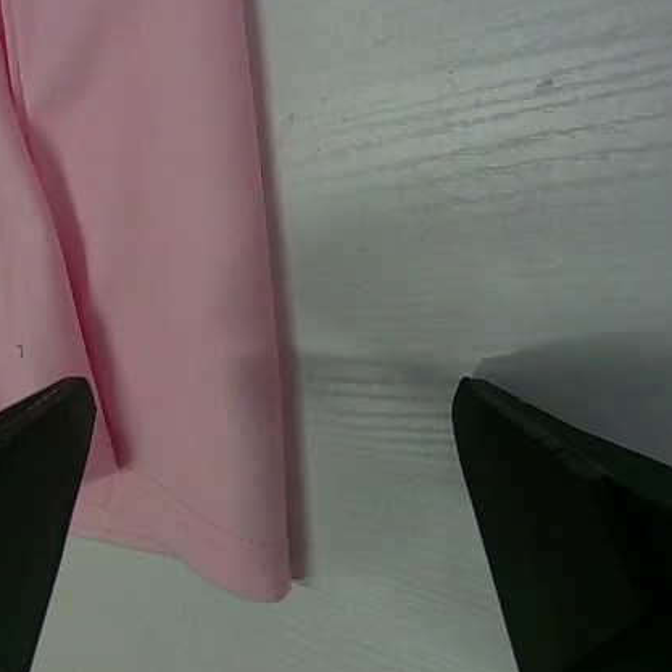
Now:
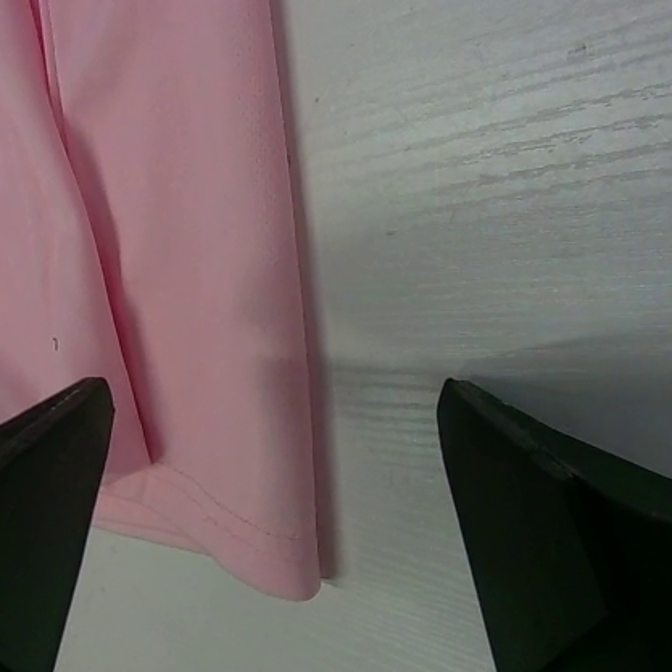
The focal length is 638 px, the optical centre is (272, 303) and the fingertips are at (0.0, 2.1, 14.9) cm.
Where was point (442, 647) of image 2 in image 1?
[410, 642]
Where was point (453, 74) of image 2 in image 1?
[426, 99]
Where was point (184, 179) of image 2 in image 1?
[155, 189]
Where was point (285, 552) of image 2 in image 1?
[256, 555]
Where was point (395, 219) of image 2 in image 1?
[368, 235]
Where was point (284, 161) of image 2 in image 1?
[257, 175]
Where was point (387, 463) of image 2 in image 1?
[357, 468]
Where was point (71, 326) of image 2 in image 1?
[36, 332]
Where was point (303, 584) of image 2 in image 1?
[274, 586]
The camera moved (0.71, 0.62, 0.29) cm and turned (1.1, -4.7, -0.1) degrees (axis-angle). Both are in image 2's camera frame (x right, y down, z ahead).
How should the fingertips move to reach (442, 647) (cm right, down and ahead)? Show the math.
Match in image 1: (410, 642)
Lens distortion: small
Corrected for the turn = (410, 642) rotated by (-1.1, 4.7, 0.1) degrees = (467, 666)
Parallax in x = 467 - 442 = 25 px
Pixels from centre = 467 - 272 = 195 px
Depth = (focal length * move right - pixels from centre * move ahead) / parallax = (638 * 0.71 - 195 * 0.29) / 25 = (452.98 - 56.55) / 25 = 396.43 / 25 = 15.9 cm
Right of the camera = (x - centre x) * depth / focal length = (442 - 272) * 15.9 / 638 = 4.2 cm
Down from the camera = (y - centre y) * depth / focal length = (647 - 303) * 15.9 / 638 = 8.6 cm
Offset = (right, down, depth) - fingertips = (4.2, 8.6, 15.9) - (0.0, 2.1, 14.9) = (4.2, 6.5, 1.0) cm
Between the fingers? no
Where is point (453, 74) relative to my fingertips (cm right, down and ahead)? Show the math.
Match in image 1: (426, 99)
Lens distortion: small
Corrected for the turn = (426, 99) rotated by (-1.1, 4.7, 0.1) degrees = (482, 108)
Parallax in y = 108 - 74 = 34 px
Pixels from centre = 108 - 303 = -195 px
Depth = (focal length * move down - pixels from centre * move ahead) / parallax = (638 * 0.62 - (-195) * 0.29) / 34 = (395.56 - (-56.55)) / 34 = 452.11 / 34 = 13.3 cm
Right of the camera = (x - centre x) * depth / focal length = (453 - 272) * 13.3 / 638 = 3.8 cm
Down from the camera = (y - centre y) * depth / focal length = (74 - 303) * 13.3 / 638 = -4.8 cm
Offset = (right, down, depth) - fingertips = (3.8, -4.8, 13.3) - (0.0, 2.1, 14.9) = (3.8, -6.9, -1.6) cm
Between the fingers? no
